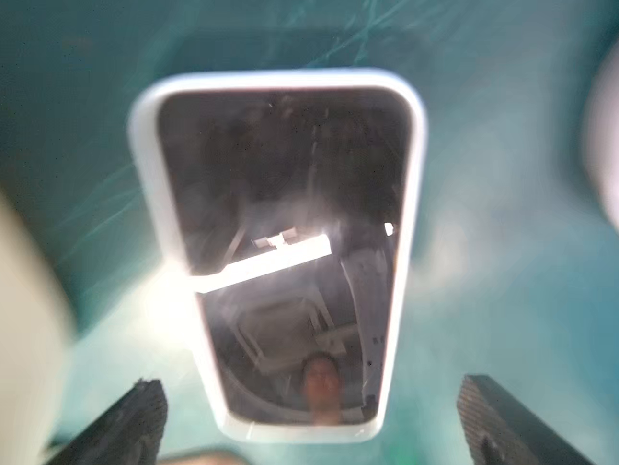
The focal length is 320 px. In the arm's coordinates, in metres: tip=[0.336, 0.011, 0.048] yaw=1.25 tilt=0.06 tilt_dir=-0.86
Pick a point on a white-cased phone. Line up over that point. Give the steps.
White-cased phone: at (280, 248)
Spot straight below the gripper: (311, 309)
Offset right in the image ≈ -0.011 m
Offset up in the image ≈ 0.028 m
Image right, in the arm's axes = (cos(yaw), sin(yaw)) = (cos(1.25), sin(1.25)) = (0.315, 0.949)
Image up, in the arm's axes = (-sin(yaw), cos(yaw)) = (-0.949, 0.315)
Move = offset right × image right + offset up × image up = -0.011 × (0.315, 0.949) + 0.028 × (-0.949, 0.315) = (-0.030, -0.002) m
Goal = tip + move = (0.336, 0.011) + (-0.030, -0.002) = (0.306, 0.009) m
Length of the move = √((-0.030)² + (-0.002)²) = 0.030 m
Lined up before the move (within 0.02 m)? 0.030 ≥ 0.02, so no
